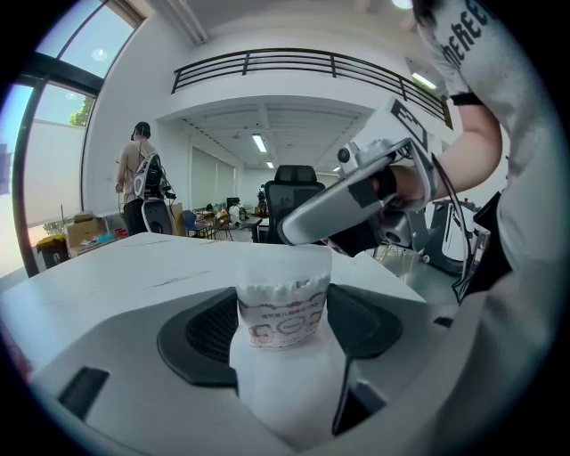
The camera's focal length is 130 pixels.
Prompt: Tell which is farther away: pixel x=357, y=124 or pixel x=281, y=146.
Response: pixel x=281, y=146

Prompt: What is the depth value of pixel x=390, y=223? [feet]
Response: 0.4 ft

Prompt: Given pixel x=264, y=106 and pixel x=253, y=129, return the one closer to the camera.
Response: pixel x=264, y=106

Prompt: what is distance of pixel x=330, y=172 to the camera
[feet]
Response: 16.8 ft

Prompt: Give the 3D distance separating pixel x=281, y=146 and pixel x=390, y=223. [feet]
Response: 14.6 ft

Prompt: How far does pixel x=313, y=192 lie from the point of view of this shot? [feet]
Response: 3.5 ft

Prompt: Estimate how far pixel x=357, y=124 lies from pixel x=264, y=106 in the physical scene. [feet]
Response: 5.9 ft

